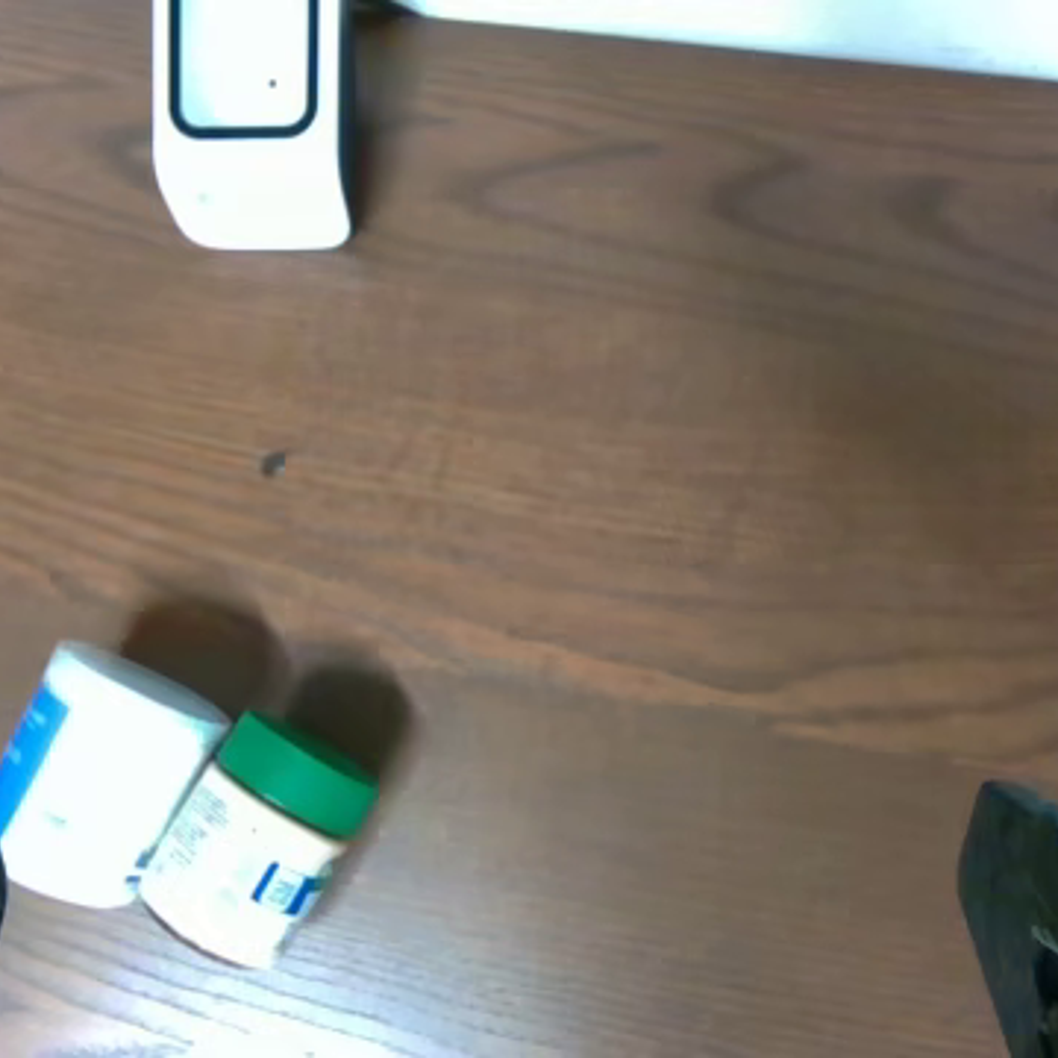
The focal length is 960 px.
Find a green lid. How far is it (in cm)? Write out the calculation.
Position in the image: (274, 759)
Opposite edges: (229, 732), (365, 815)
Span in pixels = √((365 − 229)² + (815 − 732)²) = 159 px
Actual span ≈ 6.5 cm
Depth = focal length × actual span ÷ span in pixels = 960 × 6.5 ÷ 159 = 39.2 cm
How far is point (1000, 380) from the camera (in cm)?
44.9
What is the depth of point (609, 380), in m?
0.47
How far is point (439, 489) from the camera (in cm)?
46.1
